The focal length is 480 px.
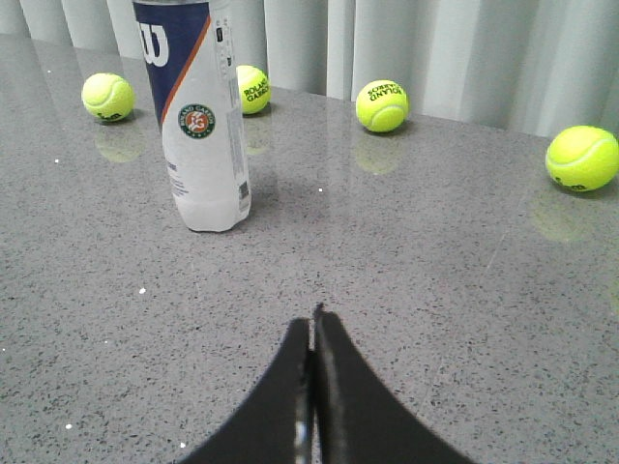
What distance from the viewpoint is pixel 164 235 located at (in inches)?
17.67

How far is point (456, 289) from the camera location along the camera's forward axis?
38.4 cm

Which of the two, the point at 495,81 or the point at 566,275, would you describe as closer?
the point at 566,275

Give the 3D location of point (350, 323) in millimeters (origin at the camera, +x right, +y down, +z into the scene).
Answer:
(33, 76, 355)

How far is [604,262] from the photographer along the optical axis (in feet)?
1.34

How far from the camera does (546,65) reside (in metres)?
0.61

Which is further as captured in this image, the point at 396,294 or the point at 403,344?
the point at 396,294

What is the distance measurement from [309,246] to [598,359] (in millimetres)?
234

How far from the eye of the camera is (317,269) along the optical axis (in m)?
0.41

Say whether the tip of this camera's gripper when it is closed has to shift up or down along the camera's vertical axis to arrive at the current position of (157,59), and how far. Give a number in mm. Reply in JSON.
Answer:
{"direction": "up", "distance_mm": 150}

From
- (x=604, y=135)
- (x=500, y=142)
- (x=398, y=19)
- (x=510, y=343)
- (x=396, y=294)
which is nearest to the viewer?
(x=510, y=343)

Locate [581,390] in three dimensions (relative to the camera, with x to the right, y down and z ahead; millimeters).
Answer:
(175, 108, 306)

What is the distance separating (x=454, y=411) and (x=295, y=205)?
0.844ft

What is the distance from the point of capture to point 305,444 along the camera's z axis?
6.5 centimetres

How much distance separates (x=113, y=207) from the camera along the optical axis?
49.2 cm

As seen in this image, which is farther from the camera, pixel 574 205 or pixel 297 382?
pixel 574 205

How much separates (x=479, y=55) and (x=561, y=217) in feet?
0.86

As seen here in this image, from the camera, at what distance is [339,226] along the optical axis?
45.8 cm

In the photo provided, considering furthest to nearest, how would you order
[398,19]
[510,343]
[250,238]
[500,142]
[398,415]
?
[398,19], [500,142], [250,238], [510,343], [398,415]

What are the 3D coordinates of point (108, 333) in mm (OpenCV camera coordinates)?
(-145, 82, 351)

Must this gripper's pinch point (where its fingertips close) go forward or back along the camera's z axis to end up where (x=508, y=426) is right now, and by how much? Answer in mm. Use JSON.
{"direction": "forward", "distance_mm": 169}

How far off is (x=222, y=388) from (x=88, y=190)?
0.31 metres

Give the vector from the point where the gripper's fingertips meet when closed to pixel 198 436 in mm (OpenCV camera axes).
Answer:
(-67, 96, 167)

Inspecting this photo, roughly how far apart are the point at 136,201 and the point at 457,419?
0.37 metres

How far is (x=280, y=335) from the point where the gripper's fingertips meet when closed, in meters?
0.24

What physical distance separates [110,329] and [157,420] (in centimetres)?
9.1

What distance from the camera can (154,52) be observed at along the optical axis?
0.35 m
